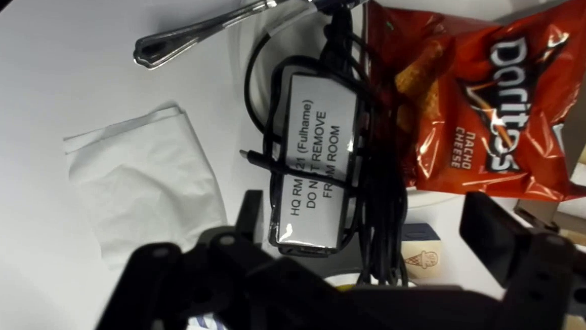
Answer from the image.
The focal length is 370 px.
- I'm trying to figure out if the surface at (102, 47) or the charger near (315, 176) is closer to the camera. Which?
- The charger near (315, 176) is closer to the camera.
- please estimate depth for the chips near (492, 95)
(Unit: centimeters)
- Looks like 22.1 centimeters.
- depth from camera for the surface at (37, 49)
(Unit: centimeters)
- Looks like 27.3 centimeters.
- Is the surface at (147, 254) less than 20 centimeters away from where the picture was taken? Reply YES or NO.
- YES
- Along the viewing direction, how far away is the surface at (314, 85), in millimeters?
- It's roughly 229 millimeters from the lens.
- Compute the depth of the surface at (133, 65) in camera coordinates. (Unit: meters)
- I'd say 0.273 meters.
